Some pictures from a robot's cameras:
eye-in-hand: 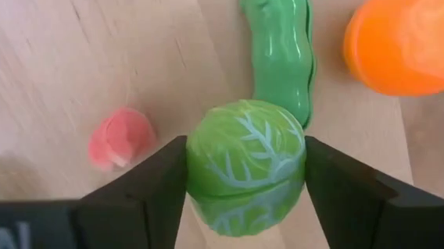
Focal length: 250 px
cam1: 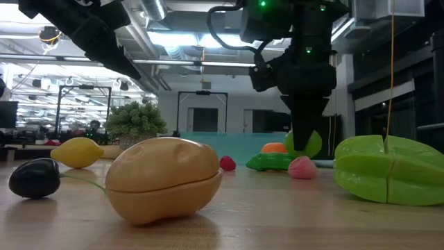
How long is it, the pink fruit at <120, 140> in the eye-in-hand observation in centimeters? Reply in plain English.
It comes to about 4 cm.
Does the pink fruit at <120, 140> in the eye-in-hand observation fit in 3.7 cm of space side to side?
Yes.
